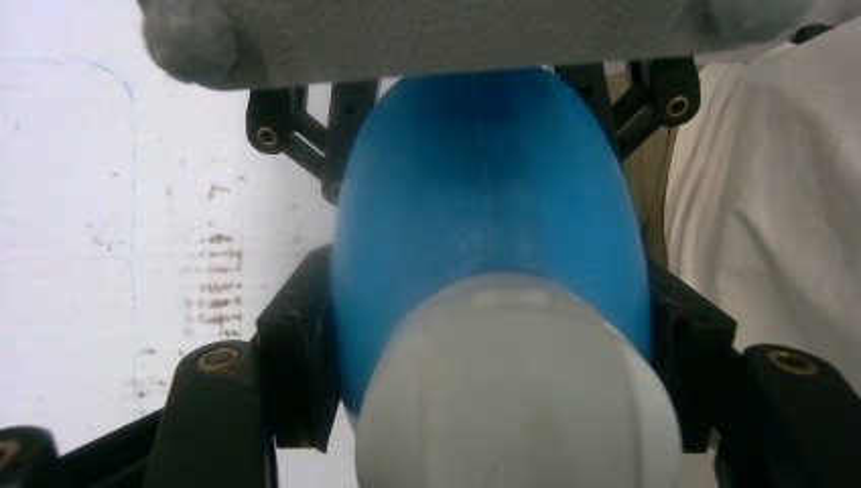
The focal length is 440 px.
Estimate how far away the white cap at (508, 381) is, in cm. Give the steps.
Real size ≈ 3.6 cm
Endpoints: (372, 381), (658, 381)
Size in the image = 658 - 372 = 286 px
Depth = focal length * real size / size in the image = 440 * 3.6 / 286 = 5.5 cm
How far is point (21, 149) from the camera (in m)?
0.304
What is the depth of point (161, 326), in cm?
30.8
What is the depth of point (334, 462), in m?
0.310
